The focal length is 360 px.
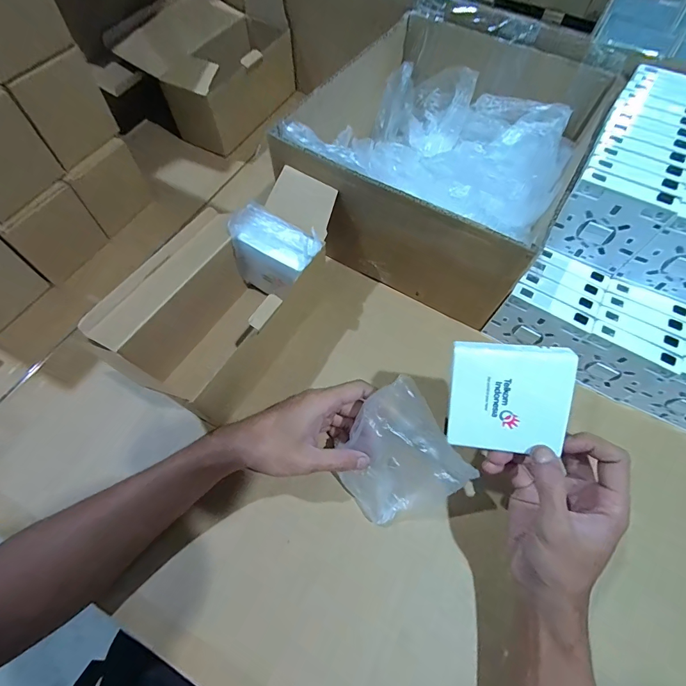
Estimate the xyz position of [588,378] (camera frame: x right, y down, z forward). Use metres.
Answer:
(0.286, 0.041, 0.423)

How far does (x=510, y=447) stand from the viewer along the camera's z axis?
0.290 metres

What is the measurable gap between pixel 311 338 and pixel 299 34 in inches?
20.60

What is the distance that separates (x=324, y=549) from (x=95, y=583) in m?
0.191

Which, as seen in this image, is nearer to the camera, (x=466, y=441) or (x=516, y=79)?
(x=466, y=441)

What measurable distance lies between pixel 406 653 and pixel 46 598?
288 mm

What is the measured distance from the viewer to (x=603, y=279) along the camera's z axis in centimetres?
39.6

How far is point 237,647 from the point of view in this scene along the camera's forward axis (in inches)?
12.05

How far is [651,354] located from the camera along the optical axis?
358 millimetres

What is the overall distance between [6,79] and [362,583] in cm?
58.1

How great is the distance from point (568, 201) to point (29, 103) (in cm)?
55.1

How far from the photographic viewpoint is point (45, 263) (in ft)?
1.440

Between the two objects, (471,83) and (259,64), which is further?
(259,64)

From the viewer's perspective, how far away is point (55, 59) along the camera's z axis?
14.57 inches

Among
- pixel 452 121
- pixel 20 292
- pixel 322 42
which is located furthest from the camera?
pixel 322 42

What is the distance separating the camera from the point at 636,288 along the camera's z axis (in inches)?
15.45

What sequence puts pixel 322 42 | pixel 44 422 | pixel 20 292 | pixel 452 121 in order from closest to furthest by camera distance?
pixel 44 422 → pixel 20 292 → pixel 452 121 → pixel 322 42

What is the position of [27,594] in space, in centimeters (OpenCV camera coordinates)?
(-22.4, 17.9, 25.8)

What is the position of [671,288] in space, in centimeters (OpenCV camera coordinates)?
(34.4, -5.7, 37.9)

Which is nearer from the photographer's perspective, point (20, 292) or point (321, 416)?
point (321, 416)

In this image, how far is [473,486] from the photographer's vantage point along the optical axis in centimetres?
37.5

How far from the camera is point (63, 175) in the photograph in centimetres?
42.1

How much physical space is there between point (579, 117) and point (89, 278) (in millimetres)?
692
